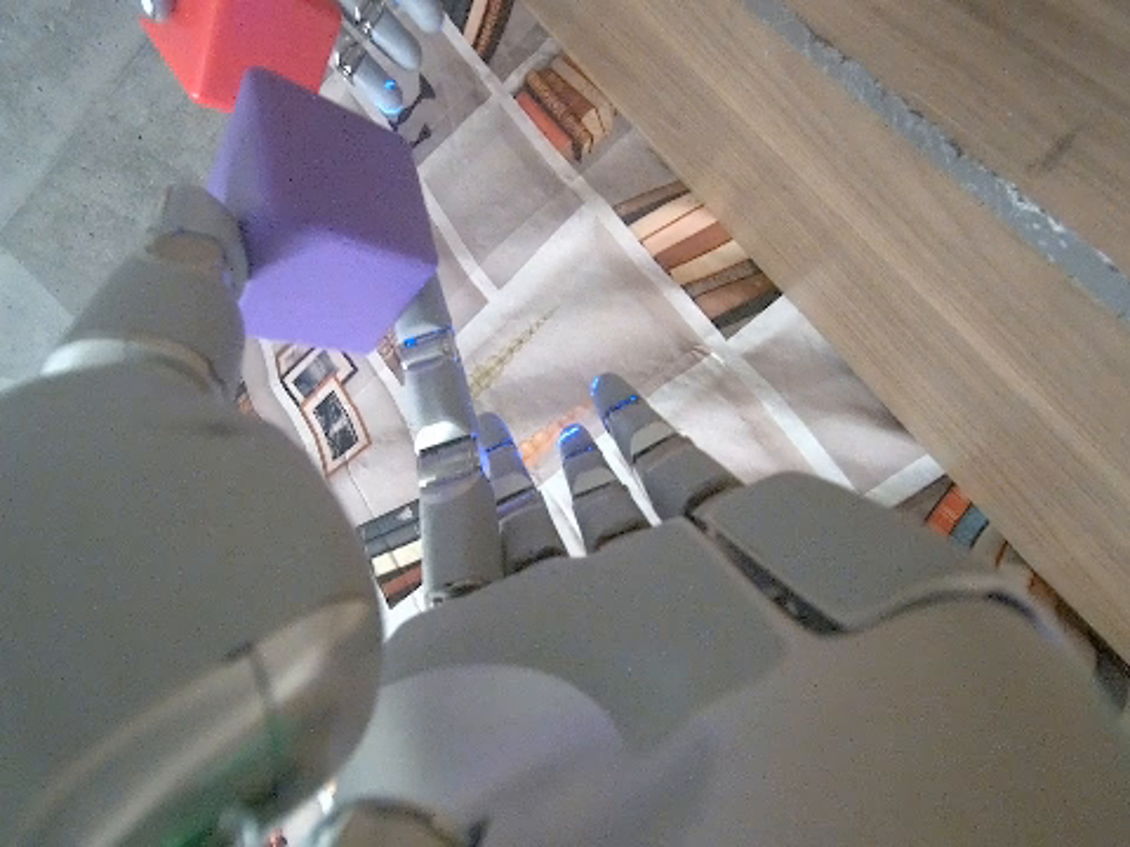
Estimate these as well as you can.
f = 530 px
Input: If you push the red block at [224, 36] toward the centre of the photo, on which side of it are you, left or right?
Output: left
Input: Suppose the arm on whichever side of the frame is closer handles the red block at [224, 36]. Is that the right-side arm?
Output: no
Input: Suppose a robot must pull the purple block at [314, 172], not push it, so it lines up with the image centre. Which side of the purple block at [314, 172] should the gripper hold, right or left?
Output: right
